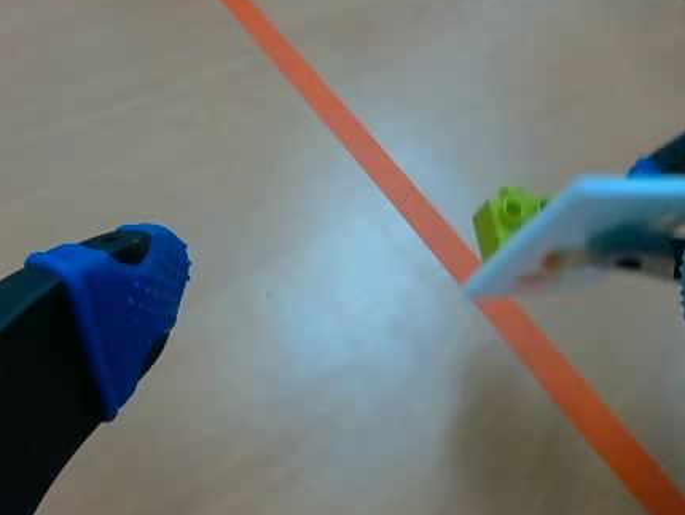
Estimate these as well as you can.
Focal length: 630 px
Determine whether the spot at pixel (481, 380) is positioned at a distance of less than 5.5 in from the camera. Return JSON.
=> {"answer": false}
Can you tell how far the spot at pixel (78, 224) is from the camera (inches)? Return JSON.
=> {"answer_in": 14.2}
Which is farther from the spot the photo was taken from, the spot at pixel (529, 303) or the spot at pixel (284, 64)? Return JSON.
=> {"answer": "spot at pixel (284, 64)"}
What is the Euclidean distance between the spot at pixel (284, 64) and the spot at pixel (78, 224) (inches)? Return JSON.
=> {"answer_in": 6.7}
